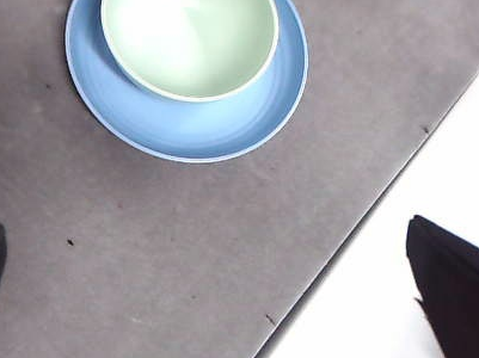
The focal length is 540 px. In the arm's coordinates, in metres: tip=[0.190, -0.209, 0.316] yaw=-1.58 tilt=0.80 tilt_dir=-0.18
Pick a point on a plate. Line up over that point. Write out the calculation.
Plate: at (186, 127)
Where the gripper would land: (141, 312)
Gap right in the image: about 0.030 m
Gap up in the image: about 0.140 m
Image right, in the arm's axes = (cos(yaw), sin(yaw)) = (cos(-1.58), sin(-1.58)) = (-0.009, -1.000)
Image up, in the arm's axes = (-sin(yaw), cos(yaw)) = (1.000, -0.009)
Move = gap right * image right + gap up * image up = 0.030 * (-0.009, -1.000) + 0.140 * (1.000, -0.009) = (0.140, -0.031) m
Goal = tip + move = (0.190, -0.209) + (0.140, -0.031) = (0.330, -0.240) m
Length of the move = sqrt(0.140^2 + (-0.031)^2) = 0.143 m
Already lined up (within 0.02 m)? 0.143 >= 0.02, so no
